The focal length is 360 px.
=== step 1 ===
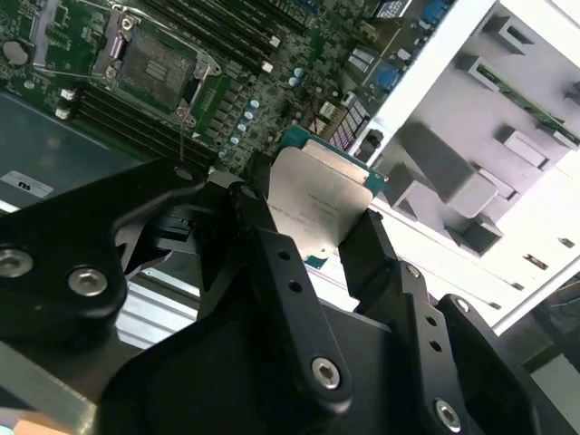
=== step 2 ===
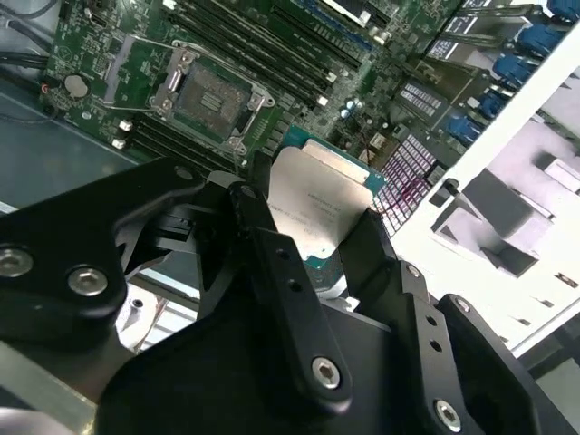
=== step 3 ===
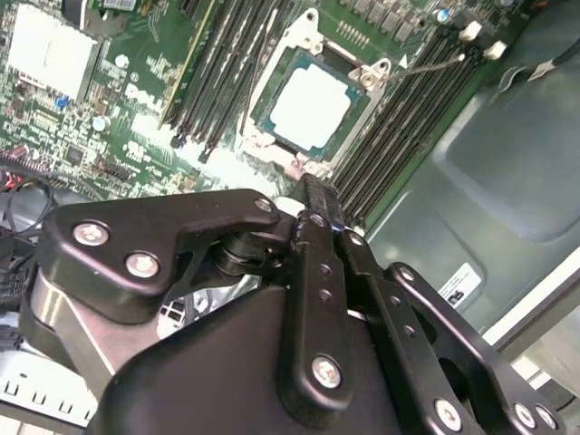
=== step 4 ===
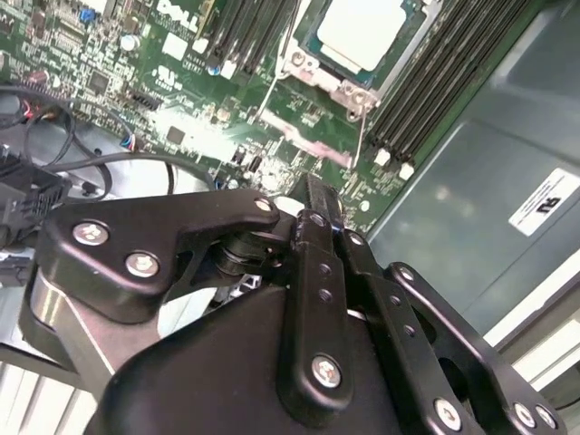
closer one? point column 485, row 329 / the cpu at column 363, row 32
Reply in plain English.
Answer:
Closer: point column 485, row 329
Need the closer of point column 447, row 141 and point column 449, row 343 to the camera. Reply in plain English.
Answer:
Point column 449, row 343 is closest.
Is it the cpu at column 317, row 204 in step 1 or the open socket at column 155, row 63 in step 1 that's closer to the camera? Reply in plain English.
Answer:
The cpu is closest.
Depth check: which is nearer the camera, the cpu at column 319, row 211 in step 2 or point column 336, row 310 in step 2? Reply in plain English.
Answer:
Point column 336, row 310 in step 2, I think.
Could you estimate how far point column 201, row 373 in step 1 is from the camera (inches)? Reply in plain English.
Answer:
The camera is 2.4 inches from point column 201, row 373 in step 1.
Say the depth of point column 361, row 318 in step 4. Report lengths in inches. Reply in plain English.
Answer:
Somewhere near 3.7 inches.
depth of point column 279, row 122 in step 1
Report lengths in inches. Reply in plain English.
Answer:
Point column 279, row 122 in step 1 sits about 13.9 inches away.
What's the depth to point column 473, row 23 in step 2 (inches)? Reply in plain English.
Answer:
About 10.5 inches.
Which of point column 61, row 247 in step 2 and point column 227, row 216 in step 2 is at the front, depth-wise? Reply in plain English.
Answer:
That's point column 61, row 247 in step 2.
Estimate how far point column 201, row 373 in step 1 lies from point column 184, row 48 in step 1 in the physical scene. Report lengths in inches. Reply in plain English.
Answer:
Approximately 12.8 inches.
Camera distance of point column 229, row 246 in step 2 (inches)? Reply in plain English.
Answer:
That's 4.0 inches.
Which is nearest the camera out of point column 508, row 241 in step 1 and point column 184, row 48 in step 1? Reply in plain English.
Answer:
That's point column 184, row 48 in step 1.
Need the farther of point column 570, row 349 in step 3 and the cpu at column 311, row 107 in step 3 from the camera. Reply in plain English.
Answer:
The more distant is point column 570, row 349 in step 3.
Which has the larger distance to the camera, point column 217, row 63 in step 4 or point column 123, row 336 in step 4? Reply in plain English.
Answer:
Point column 217, row 63 in step 4 is further away.
